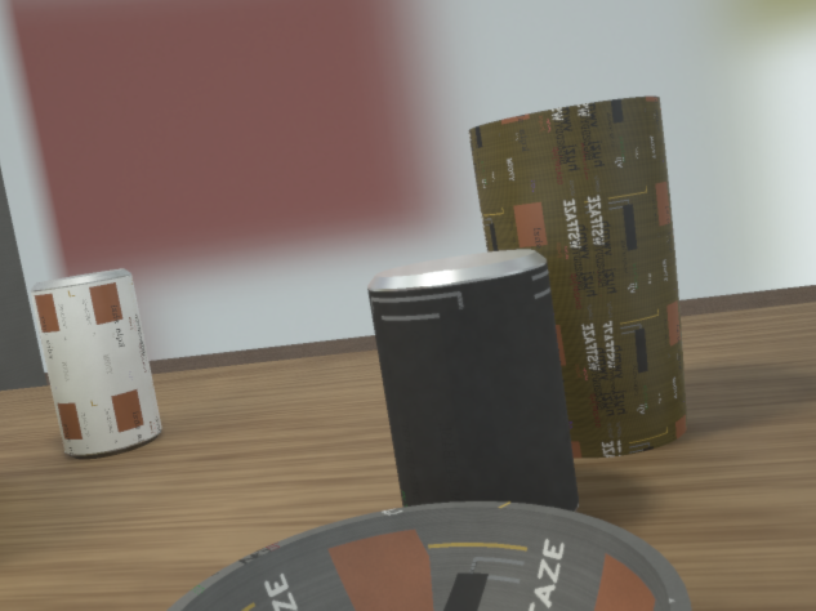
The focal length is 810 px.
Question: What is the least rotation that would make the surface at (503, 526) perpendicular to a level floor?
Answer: 23 degrees

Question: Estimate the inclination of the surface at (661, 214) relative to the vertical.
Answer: 1 degree

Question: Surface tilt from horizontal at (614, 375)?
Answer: 87 degrees

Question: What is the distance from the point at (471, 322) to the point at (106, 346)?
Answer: 0.33 metres

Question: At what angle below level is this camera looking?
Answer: 7 degrees

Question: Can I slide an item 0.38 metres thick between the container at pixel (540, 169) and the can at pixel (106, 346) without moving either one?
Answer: No

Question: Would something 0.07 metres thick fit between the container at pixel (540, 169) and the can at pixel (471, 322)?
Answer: No

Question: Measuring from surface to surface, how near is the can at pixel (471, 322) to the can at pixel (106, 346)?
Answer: 0.26 metres

